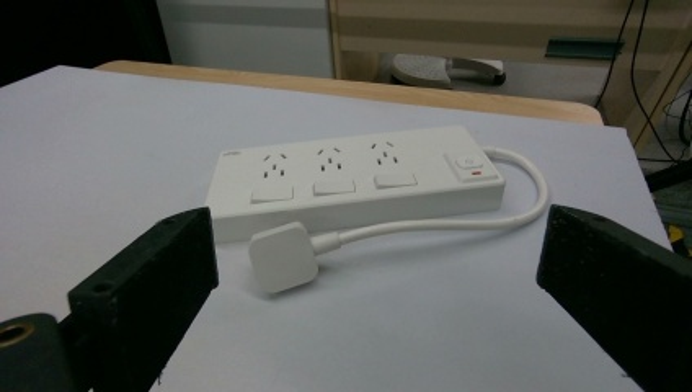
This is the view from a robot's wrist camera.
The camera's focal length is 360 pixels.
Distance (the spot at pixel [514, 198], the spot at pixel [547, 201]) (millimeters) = 22
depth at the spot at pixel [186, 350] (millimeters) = 189
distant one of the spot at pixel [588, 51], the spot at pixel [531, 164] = spot at pixel [588, 51]
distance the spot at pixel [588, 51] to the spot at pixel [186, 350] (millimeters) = 1464
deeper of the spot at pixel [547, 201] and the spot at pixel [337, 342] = spot at pixel [547, 201]
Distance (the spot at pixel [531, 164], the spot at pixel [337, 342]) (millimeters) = 212
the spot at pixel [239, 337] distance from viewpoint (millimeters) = 194
